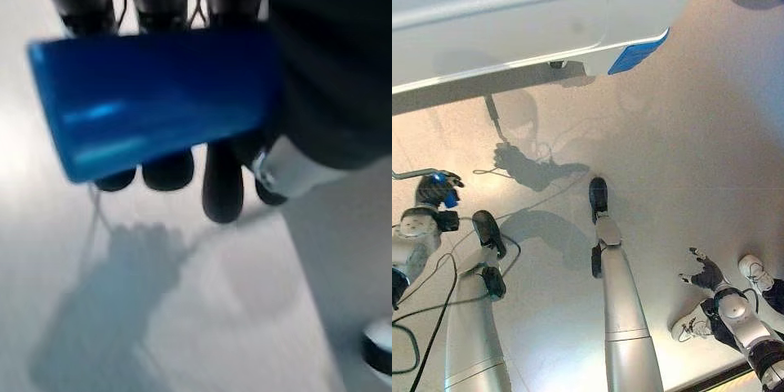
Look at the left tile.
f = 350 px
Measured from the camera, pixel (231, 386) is 396 mm away.
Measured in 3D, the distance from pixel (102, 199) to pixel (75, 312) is 124 mm.
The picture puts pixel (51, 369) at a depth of 343 mm.
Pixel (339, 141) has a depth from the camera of 80 mm.
